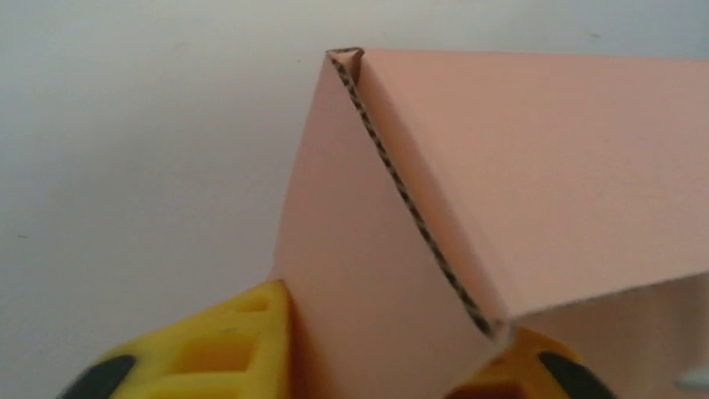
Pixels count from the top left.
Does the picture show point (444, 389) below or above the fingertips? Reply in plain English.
Point (444, 389) appears below the fingertips in the picture.
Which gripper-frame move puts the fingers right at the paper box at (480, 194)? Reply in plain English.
18 millimetres to the right, 40 millimetres up and 19 millimetres back from the fingertips.
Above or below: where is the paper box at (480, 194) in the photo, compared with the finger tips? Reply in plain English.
The paper box at (480, 194) appears above the finger tips in the photo.
